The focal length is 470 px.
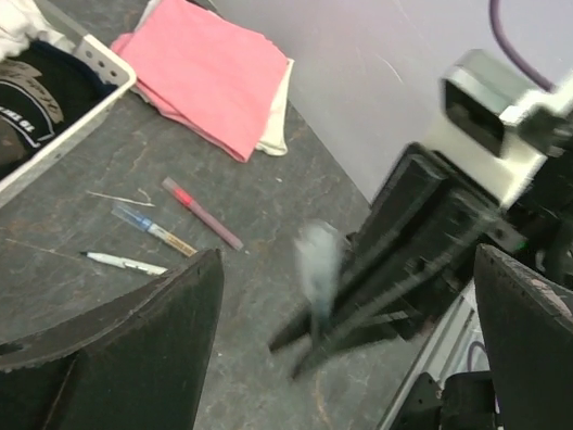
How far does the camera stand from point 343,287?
0.236 metres

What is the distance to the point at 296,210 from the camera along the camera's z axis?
0.680m

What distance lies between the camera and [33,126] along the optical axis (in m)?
0.423

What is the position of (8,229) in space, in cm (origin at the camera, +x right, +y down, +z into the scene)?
(-24.5, 1.2, 45.5)

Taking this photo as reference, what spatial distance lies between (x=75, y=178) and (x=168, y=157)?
0.373 feet

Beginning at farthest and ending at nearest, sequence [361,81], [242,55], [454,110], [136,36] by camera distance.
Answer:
[361,81] > [242,55] > [136,36] > [454,110]

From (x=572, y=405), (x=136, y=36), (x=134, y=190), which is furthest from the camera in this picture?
(x=136, y=36)

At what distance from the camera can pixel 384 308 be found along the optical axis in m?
0.247

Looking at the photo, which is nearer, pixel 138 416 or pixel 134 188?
pixel 138 416

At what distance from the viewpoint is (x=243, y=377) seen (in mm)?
506

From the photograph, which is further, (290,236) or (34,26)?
(290,236)

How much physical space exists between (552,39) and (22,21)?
2.010 feet

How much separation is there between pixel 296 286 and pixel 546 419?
524 mm

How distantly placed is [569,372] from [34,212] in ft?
1.606

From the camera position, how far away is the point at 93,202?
1.685 ft

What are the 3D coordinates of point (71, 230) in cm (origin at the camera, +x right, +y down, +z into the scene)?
(-20.5, 1.5, 48.5)

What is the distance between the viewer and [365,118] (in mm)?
781

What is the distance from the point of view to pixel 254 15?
0.833 meters

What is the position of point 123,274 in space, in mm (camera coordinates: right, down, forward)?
(-158, 58, 492)

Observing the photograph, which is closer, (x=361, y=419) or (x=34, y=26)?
(x=34, y=26)

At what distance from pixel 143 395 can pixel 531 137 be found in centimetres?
19.2

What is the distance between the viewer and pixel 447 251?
22.5 cm
